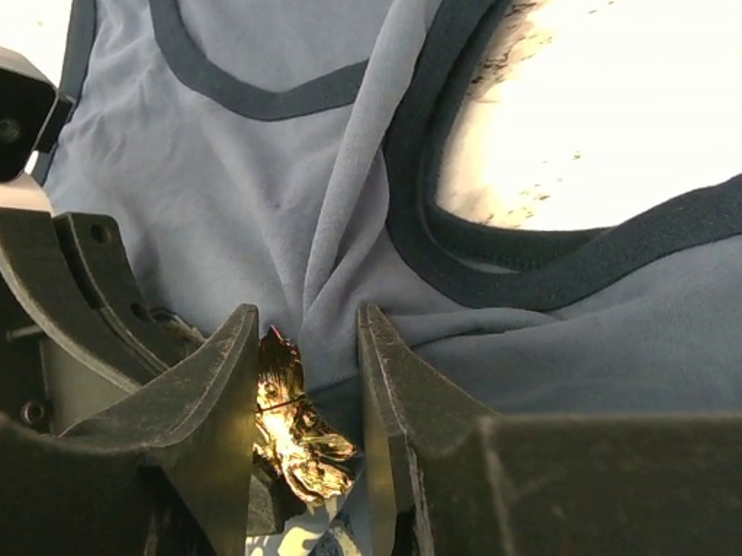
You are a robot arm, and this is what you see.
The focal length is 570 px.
(1) If I nudge the gripper to the left, will it move toward the fabric near (269, 60)?
Solution: Yes
(2) From the gold brooch near (298, 446), which vertical direction in the image leads to the fabric near (269, 60)? Say up or down.
Solution: Up
(3) Is the fabric near (269, 60) farther from or closer to the camera than the gold brooch near (298, 446)? State which.
Solution: Farther
